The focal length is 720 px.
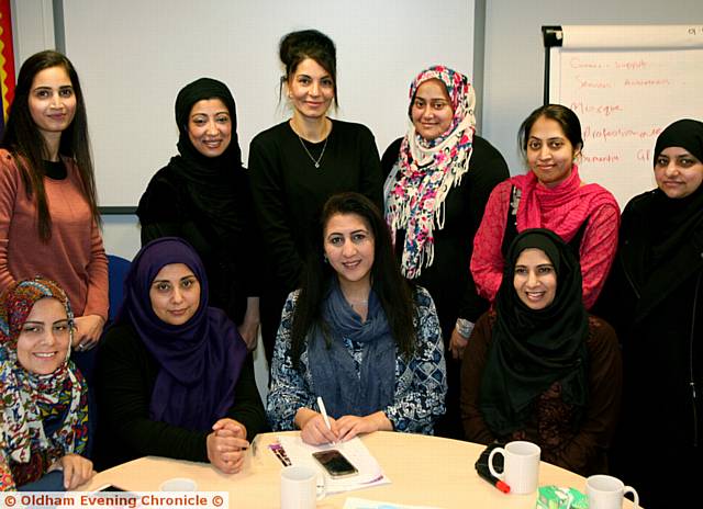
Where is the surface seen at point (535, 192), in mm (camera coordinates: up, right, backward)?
(215, 638, -2490)

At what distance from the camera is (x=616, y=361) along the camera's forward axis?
2.18m

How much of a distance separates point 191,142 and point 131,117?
98 cm

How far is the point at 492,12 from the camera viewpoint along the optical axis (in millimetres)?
3355

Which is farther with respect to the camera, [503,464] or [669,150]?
[669,150]

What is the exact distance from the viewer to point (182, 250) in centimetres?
218

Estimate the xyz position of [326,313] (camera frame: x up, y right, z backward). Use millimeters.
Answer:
(-182, -77, -2229)

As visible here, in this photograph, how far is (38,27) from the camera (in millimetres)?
3330

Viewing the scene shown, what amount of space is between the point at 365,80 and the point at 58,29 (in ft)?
4.75

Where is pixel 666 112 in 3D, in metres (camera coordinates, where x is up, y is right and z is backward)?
(0.64, 1.42, -3.25)

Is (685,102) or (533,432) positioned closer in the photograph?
(533,432)

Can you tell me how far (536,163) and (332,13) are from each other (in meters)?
1.39

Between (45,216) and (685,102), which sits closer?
(45,216)

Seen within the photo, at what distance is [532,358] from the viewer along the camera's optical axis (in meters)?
2.13

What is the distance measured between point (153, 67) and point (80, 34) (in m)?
0.36

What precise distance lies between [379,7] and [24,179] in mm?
1810

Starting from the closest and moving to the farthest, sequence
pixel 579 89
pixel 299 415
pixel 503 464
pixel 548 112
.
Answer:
pixel 503 464, pixel 299 415, pixel 548 112, pixel 579 89

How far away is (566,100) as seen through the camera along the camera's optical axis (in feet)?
10.6

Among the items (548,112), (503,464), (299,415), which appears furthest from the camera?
(548,112)

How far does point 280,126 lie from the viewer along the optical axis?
270 cm

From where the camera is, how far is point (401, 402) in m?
2.12

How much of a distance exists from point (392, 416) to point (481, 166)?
3.40 feet

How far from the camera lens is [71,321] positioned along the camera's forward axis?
6.61 feet
